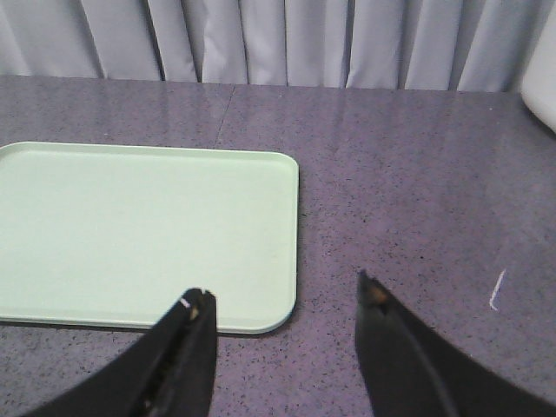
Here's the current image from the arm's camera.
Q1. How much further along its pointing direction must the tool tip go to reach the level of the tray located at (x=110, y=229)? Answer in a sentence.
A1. Along where the gripper points, the separation between its tips and the tray located at (x=110, y=229) is 0.293 metres.

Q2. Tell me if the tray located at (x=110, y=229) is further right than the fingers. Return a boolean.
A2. false

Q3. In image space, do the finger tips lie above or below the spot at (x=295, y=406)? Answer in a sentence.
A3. In the photo, the finger tips are above the spot at (x=295, y=406).

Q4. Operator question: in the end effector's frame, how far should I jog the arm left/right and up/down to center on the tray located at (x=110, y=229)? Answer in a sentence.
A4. The alignment correction needed for the tray located at (x=110, y=229) in the tool frame is 0.170 metres left and 0.109 metres down.

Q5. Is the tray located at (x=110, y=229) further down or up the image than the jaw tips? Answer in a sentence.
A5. The tray located at (x=110, y=229) is further up in the image.

